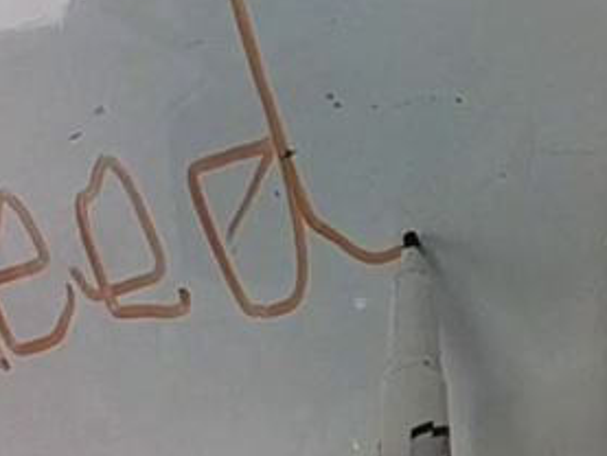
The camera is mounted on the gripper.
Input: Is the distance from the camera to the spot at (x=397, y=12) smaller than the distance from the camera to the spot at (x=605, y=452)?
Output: Yes.
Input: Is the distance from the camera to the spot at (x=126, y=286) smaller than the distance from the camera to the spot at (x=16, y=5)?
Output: No.
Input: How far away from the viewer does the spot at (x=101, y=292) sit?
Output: Approx. 5.8 in.
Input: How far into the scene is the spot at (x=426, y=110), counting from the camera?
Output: Approx. 5.2 in.
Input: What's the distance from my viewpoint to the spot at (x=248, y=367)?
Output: Approx. 6.0 in.
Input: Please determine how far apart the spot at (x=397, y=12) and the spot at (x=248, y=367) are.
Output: Approx. 3.0 in.
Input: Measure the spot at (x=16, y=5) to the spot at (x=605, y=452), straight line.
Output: Approx. 6.2 in.
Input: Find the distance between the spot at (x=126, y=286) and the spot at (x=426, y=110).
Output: Approx. 2.6 in.
